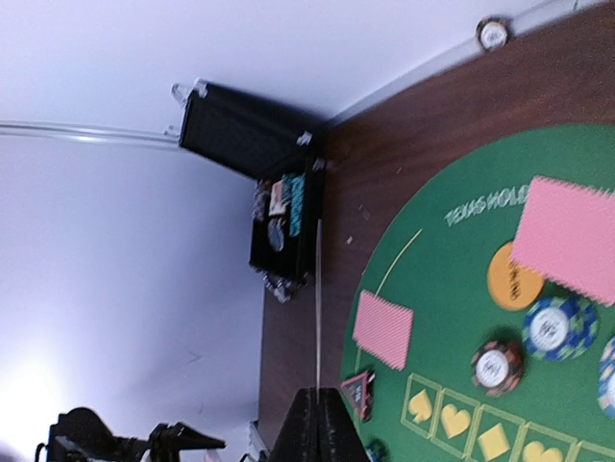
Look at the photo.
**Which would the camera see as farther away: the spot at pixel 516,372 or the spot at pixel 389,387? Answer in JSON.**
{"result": "spot at pixel 389,387"}

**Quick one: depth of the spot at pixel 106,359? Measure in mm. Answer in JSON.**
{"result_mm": 641}

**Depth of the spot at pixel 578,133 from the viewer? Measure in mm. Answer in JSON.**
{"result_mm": 164}

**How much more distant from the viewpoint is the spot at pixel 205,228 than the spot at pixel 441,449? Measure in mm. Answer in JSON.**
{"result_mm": 514}

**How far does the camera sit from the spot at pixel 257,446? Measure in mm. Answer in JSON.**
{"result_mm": 723}

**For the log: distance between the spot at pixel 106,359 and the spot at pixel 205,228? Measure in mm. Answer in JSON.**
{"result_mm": 417}

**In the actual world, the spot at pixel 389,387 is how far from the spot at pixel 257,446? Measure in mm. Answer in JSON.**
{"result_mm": 613}

